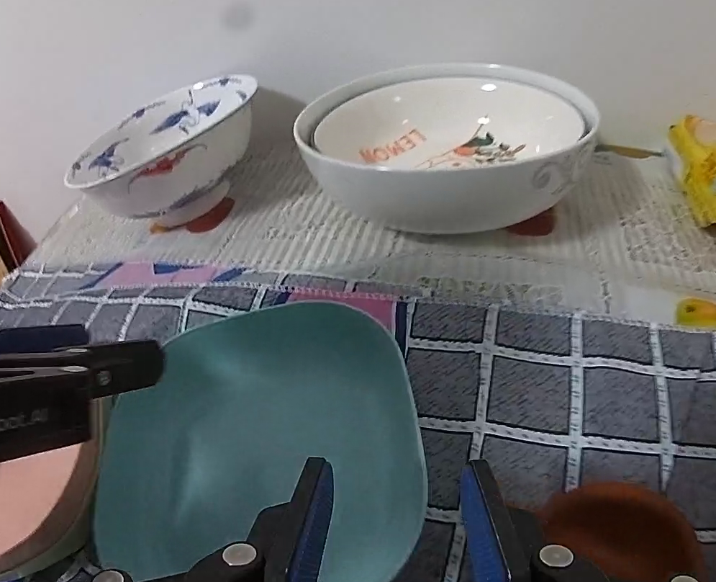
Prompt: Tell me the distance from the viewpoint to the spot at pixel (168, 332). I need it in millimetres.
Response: 240 mm

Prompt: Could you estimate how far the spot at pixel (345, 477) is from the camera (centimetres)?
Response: 16.9 cm

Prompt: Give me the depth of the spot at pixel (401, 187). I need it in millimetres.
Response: 216 mm

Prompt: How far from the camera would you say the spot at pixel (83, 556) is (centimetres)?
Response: 15.2 cm

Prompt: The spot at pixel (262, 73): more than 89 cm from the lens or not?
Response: No

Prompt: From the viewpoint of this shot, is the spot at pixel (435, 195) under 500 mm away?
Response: Yes

